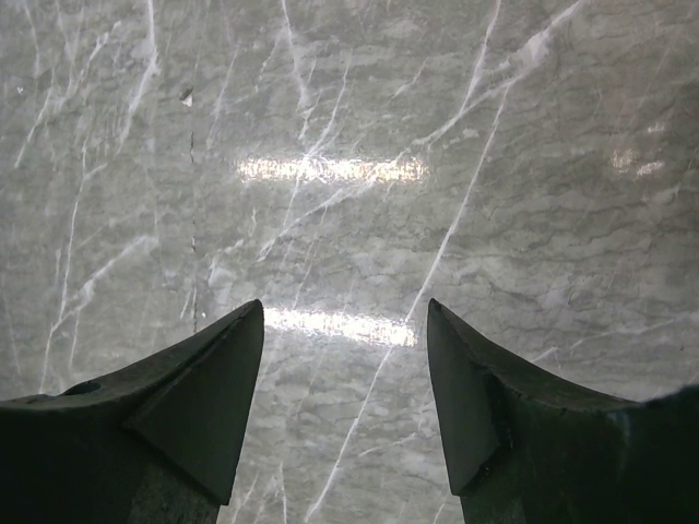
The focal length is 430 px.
From the viewpoint of this photo, point <473, 259> is 25.7 cm away.
The photo places point <519, 259> at a depth of 24.8 cm.
As far as I can tell, point <118, 106> is 33.2 cm from the camera.
Between point <433, 69> and point <151, 441>, the more distant from the lens is point <433, 69>.
The distance separating point <351, 130> and point <485, 161> is roughly 8.5 cm.
